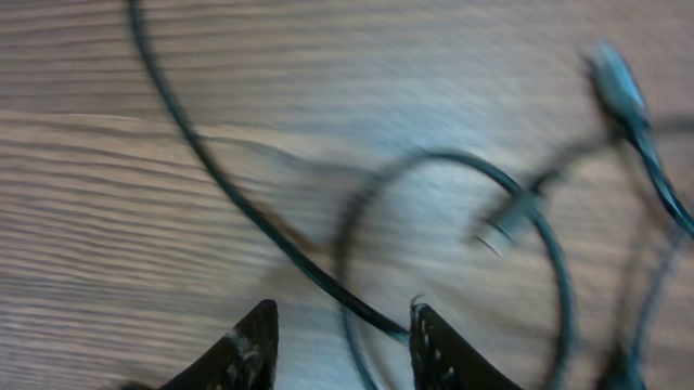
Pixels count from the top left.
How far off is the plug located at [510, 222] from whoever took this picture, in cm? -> About 14.7 cm
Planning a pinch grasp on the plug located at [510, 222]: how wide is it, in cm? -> About 1.5 cm
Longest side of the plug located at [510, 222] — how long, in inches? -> About 1.2 in
